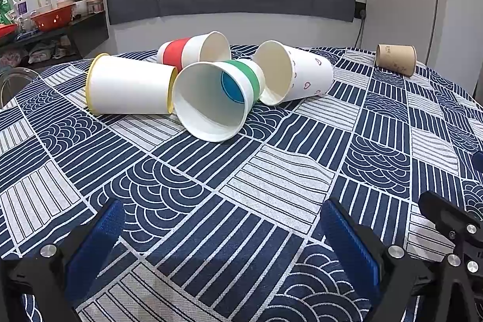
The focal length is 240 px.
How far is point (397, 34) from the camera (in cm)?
77.2
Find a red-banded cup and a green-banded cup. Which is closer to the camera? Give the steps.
Red-banded cup: pixel (192, 51), depth ≈ 28.6 cm
Green-banded cup: pixel (217, 101), depth ≈ 25.9 cm
Comparison: 25.9 < 28.6
Closer: green-banded cup
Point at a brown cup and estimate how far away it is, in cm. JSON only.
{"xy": [395, 58], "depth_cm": 39.2}
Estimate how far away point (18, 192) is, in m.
0.161
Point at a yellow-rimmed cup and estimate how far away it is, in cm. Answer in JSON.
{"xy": [131, 90], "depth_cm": 23.3}
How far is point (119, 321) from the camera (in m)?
0.093
